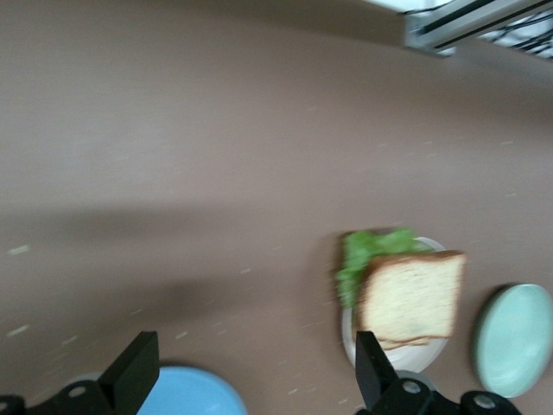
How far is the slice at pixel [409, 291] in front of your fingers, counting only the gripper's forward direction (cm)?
24.1
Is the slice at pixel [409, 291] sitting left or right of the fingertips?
right
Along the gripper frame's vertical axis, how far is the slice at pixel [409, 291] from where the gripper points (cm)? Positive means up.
-5.8
